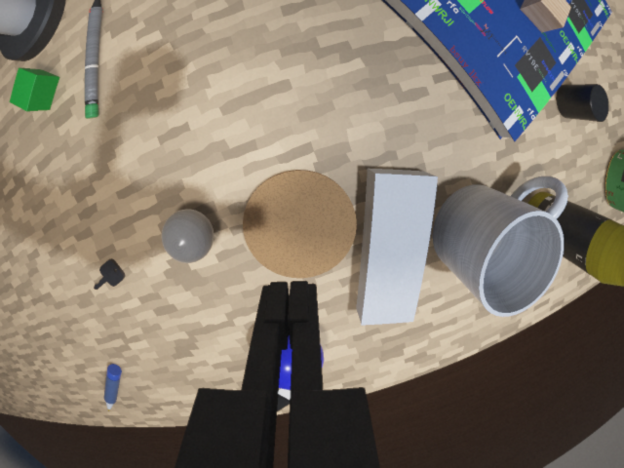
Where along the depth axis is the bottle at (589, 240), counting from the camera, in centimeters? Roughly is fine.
Roughly 15 cm.
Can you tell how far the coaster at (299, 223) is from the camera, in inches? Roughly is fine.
Estimated at 9 in.
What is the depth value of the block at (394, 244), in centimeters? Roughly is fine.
Looks like 21 cm.
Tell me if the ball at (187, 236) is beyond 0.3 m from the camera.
no
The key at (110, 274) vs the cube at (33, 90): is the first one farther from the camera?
yes
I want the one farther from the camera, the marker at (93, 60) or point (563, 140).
Point (563, 140) is further away.
